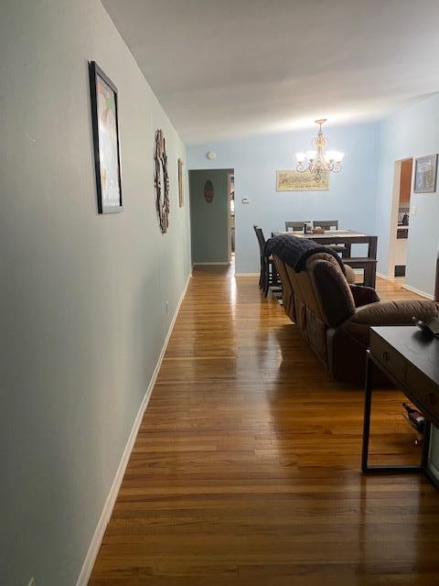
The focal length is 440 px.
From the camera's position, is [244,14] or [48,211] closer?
[48,211]

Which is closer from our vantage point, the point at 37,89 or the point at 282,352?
the point at 37,89

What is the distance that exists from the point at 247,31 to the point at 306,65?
1.02m

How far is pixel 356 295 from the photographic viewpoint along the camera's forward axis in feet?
12.6

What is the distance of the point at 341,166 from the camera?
7770 mm

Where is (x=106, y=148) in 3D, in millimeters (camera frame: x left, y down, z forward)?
(516, -658, 2006)

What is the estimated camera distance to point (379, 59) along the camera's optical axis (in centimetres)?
342

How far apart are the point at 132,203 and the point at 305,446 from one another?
5.74 feet

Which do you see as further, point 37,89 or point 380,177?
point 380,177

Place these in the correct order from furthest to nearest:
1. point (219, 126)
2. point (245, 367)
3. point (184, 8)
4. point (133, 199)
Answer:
1. point (219, 126)
2. point (245, 367)
3. point (133, 199)
4. point (184, 8)

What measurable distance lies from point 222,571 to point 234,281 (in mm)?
6099

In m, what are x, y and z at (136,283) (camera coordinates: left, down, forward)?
(0.52, -0.06, 2.77)

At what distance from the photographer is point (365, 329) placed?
302cm

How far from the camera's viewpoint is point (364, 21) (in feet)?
8.36

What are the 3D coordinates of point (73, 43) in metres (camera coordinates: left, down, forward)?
(0.53, -0.91, 1.61)

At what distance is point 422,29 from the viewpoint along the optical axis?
283 centimetres

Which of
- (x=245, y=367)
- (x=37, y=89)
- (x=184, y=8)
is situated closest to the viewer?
(x=37, y=89)

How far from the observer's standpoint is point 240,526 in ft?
6.02

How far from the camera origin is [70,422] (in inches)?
58.2

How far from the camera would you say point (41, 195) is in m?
1.26

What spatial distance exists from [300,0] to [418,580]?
2553 mm

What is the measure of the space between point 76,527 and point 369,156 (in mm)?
7667

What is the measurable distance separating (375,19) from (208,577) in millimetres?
2939
